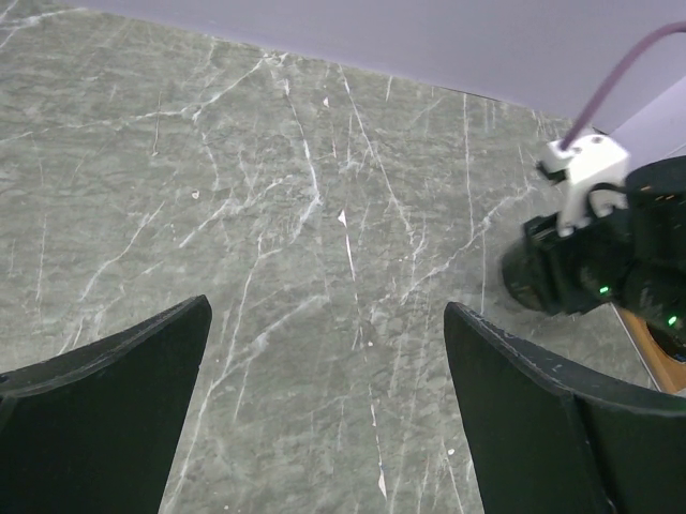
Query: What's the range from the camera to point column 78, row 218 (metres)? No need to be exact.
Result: Maybe 0.41 metres.
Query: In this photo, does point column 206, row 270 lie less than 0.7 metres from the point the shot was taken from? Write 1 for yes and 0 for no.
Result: 1
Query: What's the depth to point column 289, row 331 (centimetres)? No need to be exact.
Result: Looks like 44 centimetres.
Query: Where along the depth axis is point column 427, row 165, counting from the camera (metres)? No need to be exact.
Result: About 0.63 metres.
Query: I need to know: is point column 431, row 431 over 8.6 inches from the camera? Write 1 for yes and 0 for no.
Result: 1
